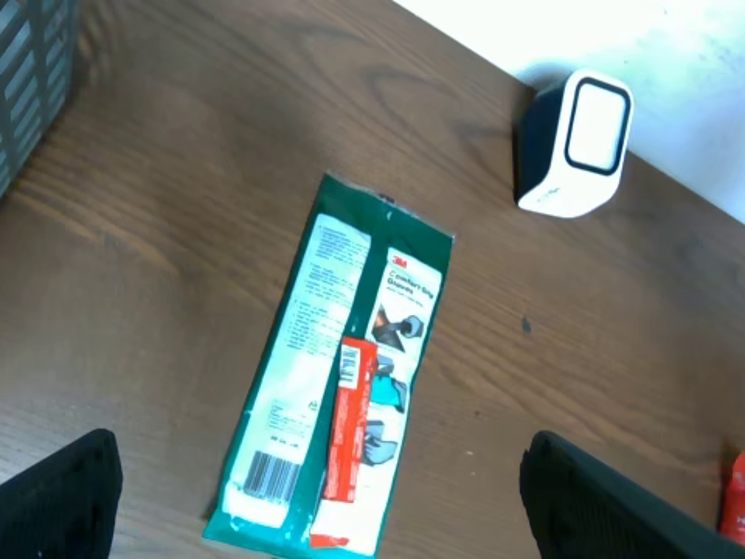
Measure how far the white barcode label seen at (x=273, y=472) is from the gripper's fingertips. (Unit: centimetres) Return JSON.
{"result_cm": 29.4}
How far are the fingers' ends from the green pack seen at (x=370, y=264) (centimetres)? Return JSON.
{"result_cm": 34.2}
